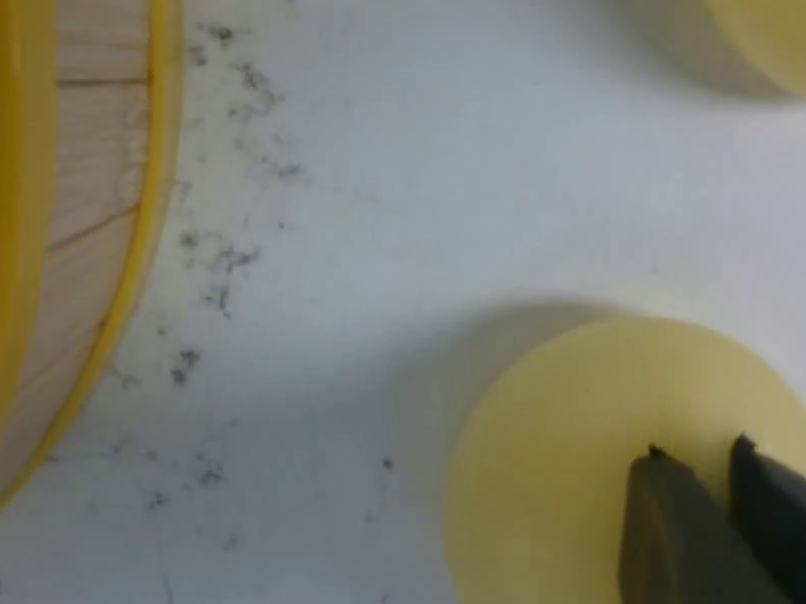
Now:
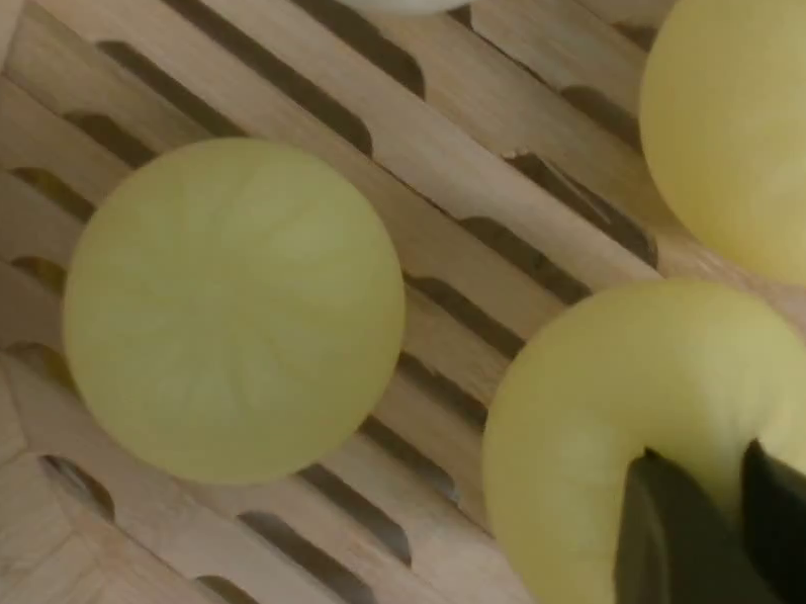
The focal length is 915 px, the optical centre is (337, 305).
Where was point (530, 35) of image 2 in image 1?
out of view
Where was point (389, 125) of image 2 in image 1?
out of view
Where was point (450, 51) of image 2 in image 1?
out of view
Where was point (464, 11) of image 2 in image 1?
out of view
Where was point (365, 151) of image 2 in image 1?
out of view
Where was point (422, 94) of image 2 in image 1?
out of view
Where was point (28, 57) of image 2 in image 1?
out of view
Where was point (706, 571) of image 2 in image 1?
on the gripper
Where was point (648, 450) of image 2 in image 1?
on the gripper
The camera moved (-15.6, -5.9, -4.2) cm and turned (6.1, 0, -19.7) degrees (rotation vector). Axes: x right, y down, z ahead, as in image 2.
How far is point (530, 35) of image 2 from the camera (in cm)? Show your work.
Same point in image 1: out of view, so can't triangulate
Depth ≈ 16.5 cm
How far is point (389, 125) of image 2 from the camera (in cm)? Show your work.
Same point in image 1: out of view, so can't triangulate
Depth ≈ 16.9 cm
